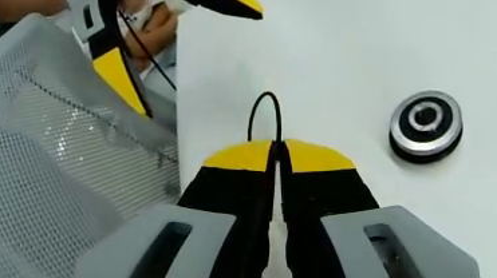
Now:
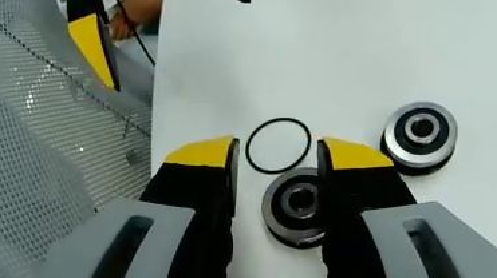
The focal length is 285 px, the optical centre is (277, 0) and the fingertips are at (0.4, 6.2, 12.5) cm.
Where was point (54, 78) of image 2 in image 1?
[83, 120]
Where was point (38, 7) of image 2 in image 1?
[59, 53]
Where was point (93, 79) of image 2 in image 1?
[121, 115]
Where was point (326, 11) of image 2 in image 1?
[334, 17]
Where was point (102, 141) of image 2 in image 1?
[138, 176]
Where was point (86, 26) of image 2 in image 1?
[110, 60]
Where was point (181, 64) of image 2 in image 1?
[201, 88]
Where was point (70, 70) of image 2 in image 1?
[98, 110]
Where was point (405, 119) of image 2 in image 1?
[409, 110]
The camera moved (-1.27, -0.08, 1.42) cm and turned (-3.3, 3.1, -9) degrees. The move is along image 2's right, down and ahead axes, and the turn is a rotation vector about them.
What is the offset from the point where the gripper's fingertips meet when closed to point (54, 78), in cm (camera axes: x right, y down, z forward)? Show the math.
In image 1: (83, 120)
Lens distortion: too large to triangulate
Estimated depth ≈ 17.0 cm
Right of the camera ≈ -18.0 cm
Down from the camera ≈ 6.2 cm
From the fingertips = (right, down, depth) - fingertips = (-18.0, 6.2, 17.0) - (0.4, 6.2, 12.5) = (-18.4, 0.0, 4.5) cm
Between the fingers? no
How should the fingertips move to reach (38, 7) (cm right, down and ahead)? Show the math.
In image 1: (59, 53)
Lens distortion: too large to triangulate
Estimated depth ≈ 18.9 cm
Right of the camera ≈ -21.6 cm
Down from the camera ≈ 0.6 cm
From the fingertips = (right, down, depth) - fingertips = (-21.6, 0.6, 18.9) - (0.4, 6.2, 12.5) = (-22.0, -5.6, 6.4) cm
Between the fingers? no
